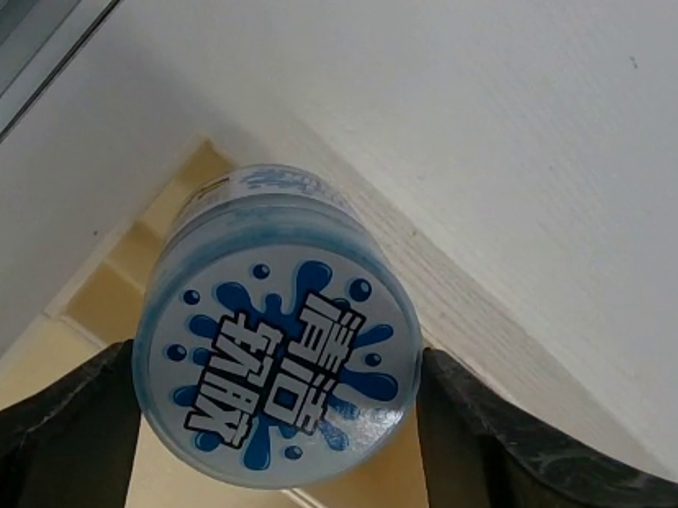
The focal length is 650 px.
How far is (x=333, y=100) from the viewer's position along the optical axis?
0.270 meters

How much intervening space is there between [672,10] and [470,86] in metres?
0.096

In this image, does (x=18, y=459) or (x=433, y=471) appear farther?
(x=433, y=471)

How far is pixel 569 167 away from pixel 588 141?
14 mm

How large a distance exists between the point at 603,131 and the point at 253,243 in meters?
0.223

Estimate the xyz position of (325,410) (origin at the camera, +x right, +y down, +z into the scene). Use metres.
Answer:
(-0.003, 0.035, 0.142)

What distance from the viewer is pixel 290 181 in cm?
16.4

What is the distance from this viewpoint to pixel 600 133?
29.7cm

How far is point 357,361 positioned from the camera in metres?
0.139

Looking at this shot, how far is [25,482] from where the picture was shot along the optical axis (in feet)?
0.273

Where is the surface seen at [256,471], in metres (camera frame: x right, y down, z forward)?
(-0.019, 0.050, 0.144)

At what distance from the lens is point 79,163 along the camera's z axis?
0.255m

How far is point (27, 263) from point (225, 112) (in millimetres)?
103

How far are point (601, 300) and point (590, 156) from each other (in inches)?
2.75

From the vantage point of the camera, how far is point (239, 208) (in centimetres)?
14.2

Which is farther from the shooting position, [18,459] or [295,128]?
[295,128]

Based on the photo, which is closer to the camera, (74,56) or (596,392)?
(74,56)

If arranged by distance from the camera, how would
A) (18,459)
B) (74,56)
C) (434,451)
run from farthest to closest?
(74,56), (434,451), (18,459)

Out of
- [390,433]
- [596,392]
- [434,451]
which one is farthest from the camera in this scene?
[596,392]

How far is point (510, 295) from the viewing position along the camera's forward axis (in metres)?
0.304

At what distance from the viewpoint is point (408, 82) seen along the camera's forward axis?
0.901ft

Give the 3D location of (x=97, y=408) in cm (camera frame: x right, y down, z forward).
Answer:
(-4.4, 2.8, 11.2)

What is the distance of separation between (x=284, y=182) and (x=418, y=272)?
14.4 cm
